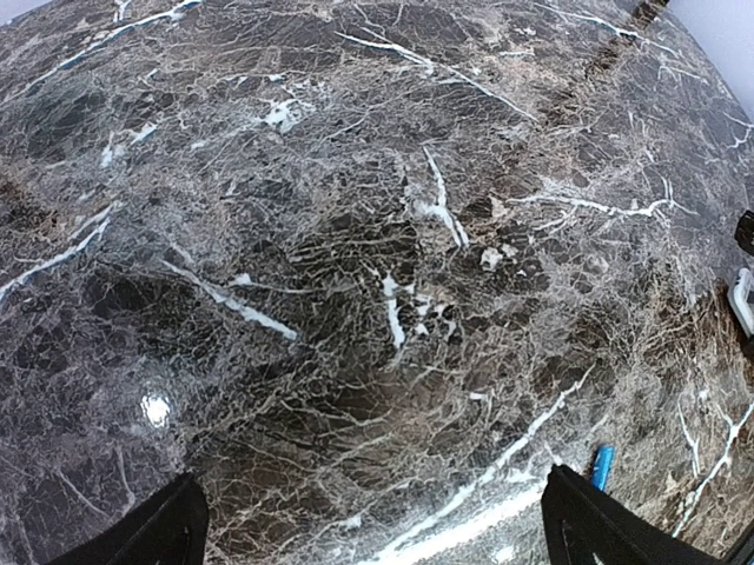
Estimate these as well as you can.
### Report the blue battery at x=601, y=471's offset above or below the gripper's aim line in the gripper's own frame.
4.0 in down.

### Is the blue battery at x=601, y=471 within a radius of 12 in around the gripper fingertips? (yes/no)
Yes.

